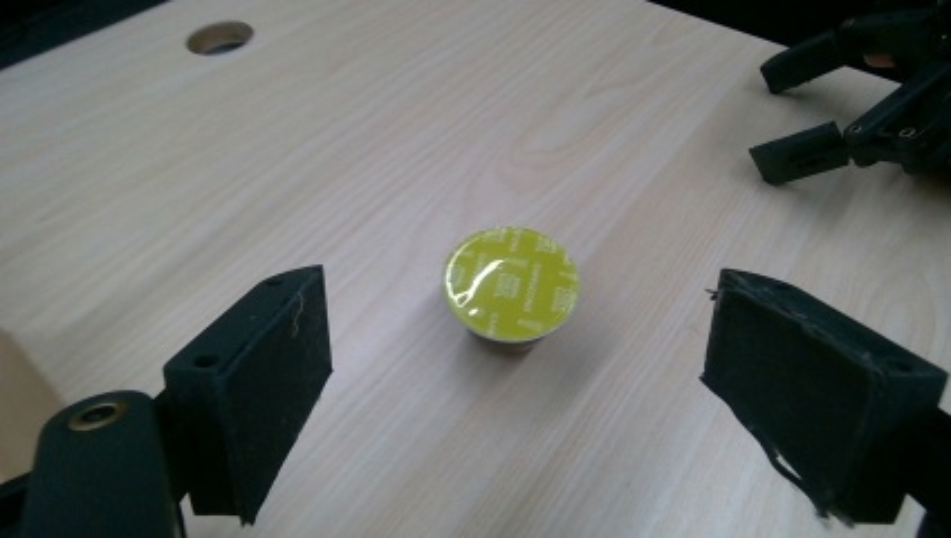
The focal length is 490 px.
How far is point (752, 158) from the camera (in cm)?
26.7
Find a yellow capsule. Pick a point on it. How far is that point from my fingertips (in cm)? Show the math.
Where the fingertips would meet: pixel (517, 301), depth ≈ 11.4 cm
Yellow capsule: pixel (512, 283), depth ≈ 19.0 cm
Forward = object depth − fingertip depth = 19.0 − 11.4 = 7.6 cm
Right of the fingertips ≈ 0.5 cm
Down from the fingertips ≈ -0.2 cm
Straight-line distance = √(forward² + right² + down²) = √(7.6² + 0.5² + (-0.2)²) = 7.6 cm
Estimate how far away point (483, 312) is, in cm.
18.3
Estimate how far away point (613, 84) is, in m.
0.331
